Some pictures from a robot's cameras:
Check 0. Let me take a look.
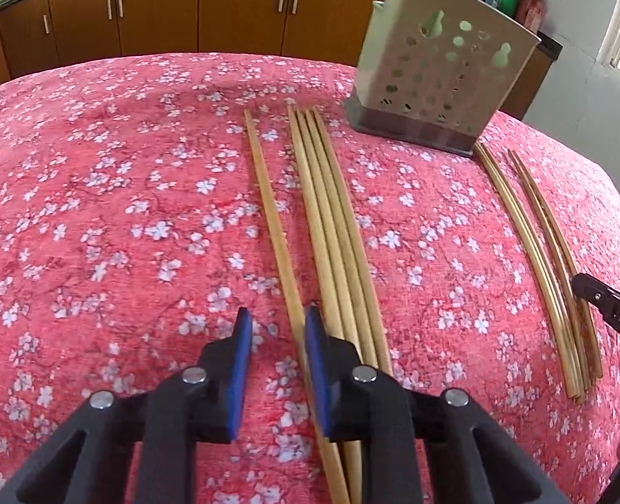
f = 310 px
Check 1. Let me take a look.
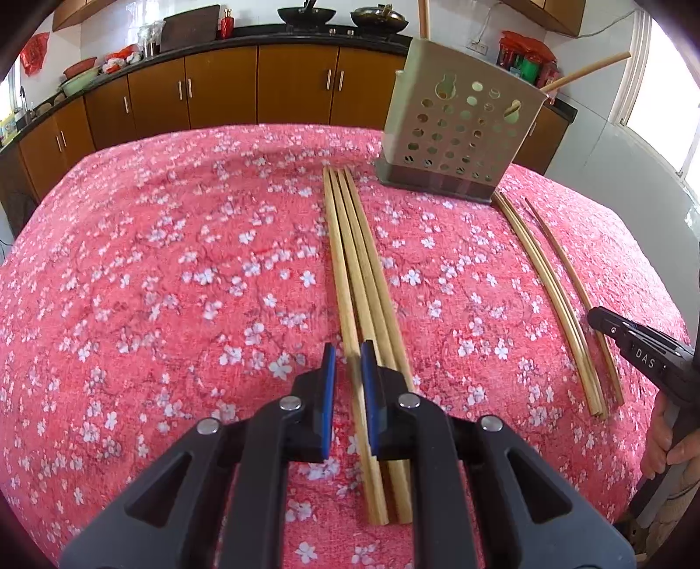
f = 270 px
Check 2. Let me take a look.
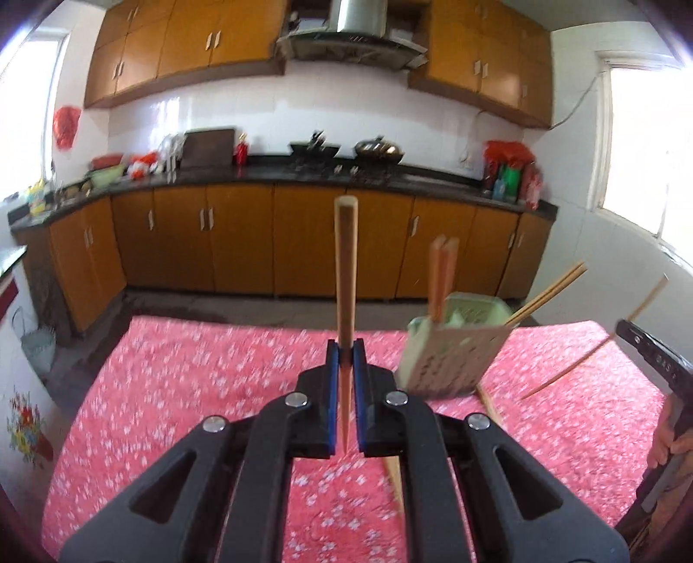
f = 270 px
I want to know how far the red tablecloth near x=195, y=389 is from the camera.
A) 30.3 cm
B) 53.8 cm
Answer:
A
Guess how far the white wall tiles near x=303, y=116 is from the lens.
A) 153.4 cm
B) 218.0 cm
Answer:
A
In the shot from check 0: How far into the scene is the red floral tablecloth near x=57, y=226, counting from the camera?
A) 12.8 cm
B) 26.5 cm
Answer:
A
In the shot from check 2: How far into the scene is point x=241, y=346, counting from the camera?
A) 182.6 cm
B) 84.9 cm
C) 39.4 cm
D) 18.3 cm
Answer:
C
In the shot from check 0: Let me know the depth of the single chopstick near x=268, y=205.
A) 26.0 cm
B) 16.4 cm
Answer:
B
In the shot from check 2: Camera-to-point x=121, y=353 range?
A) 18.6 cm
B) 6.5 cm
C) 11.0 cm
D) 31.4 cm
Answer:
D
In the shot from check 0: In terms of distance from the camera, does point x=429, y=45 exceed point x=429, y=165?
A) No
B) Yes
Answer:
A
